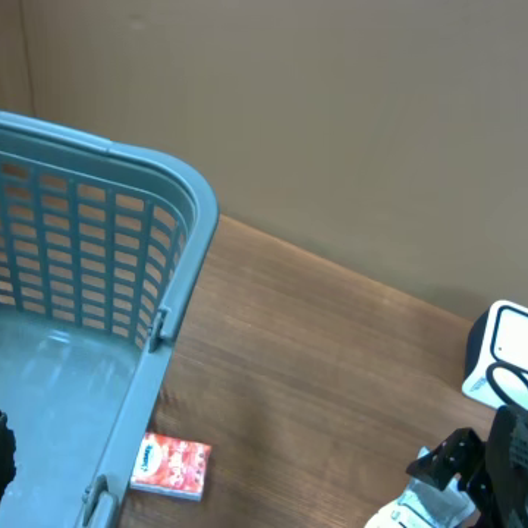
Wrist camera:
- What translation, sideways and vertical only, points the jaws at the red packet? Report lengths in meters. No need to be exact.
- 0.08 m left, then 0.32 m down
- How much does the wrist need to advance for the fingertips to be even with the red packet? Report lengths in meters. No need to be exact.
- 0.27 m
